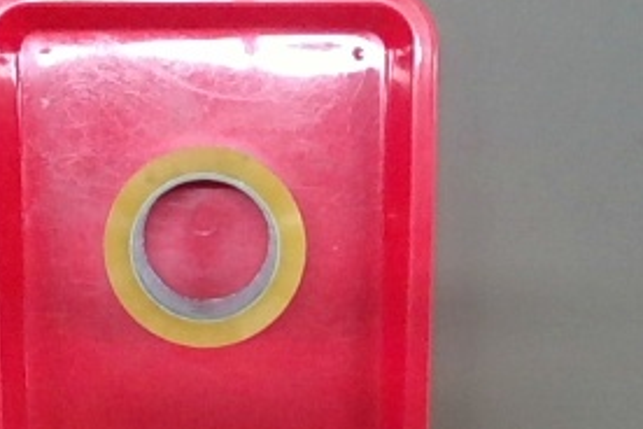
(1) What distance is the tape at (203,322) from the camera at?
Solution: 0.500 m.
(2) What's the minimum gripper opening that fits around the tape at (203,322)?
Solution: 0.110 m.
